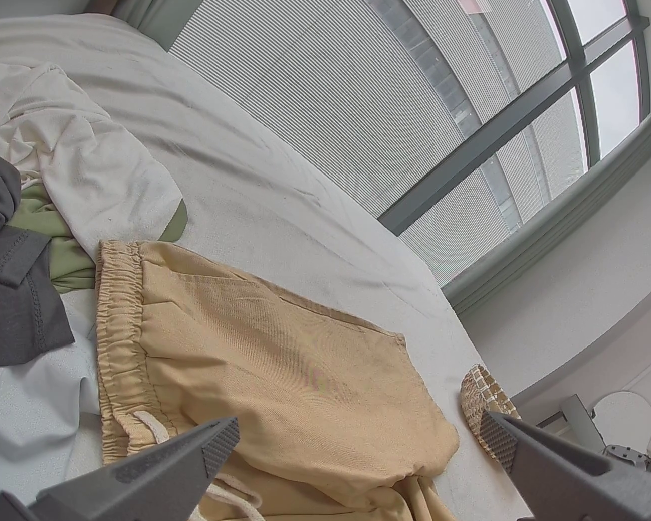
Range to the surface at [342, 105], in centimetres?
About 106.1 cm.
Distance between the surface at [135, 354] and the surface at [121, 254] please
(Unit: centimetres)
About 8.1 cm.
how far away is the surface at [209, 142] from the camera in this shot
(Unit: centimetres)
About 46.3 cm.
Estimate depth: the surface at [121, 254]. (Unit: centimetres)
About 16.7 cm.
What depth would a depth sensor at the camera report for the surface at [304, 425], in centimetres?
About 14.1 cm.
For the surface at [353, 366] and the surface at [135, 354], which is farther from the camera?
The surface at [353, 366].
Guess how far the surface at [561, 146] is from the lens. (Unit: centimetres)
About 121.7 cm.
